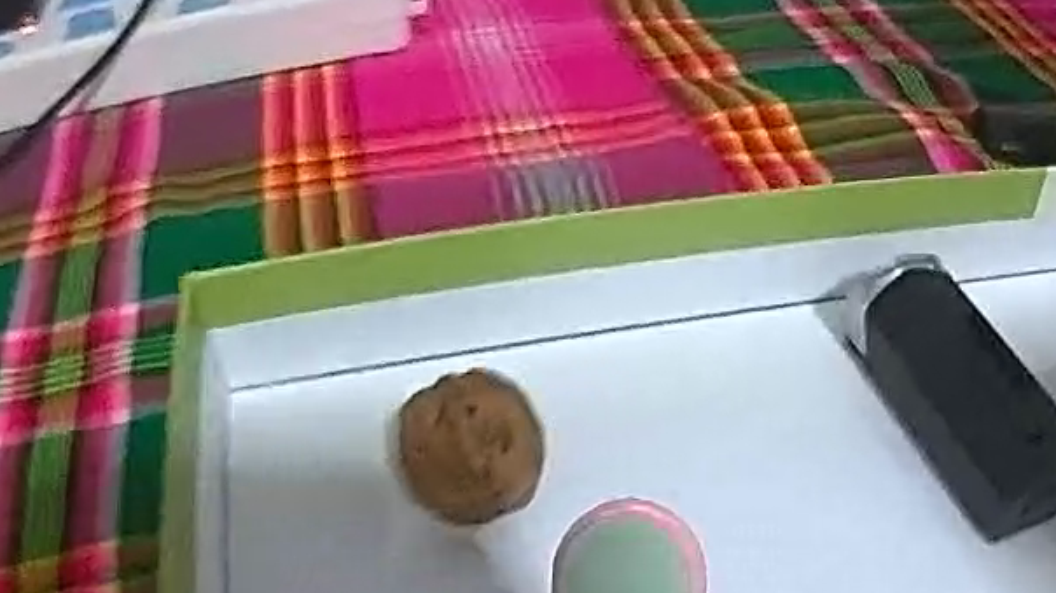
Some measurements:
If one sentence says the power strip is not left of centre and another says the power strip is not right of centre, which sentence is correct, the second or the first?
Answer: The second.
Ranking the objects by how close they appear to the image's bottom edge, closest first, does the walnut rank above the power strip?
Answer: Yes.
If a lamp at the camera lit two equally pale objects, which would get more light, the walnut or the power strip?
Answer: The walnut.
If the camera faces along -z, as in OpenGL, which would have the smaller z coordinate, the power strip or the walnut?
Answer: The power strip.
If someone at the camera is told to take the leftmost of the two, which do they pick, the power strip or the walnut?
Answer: The power strip.
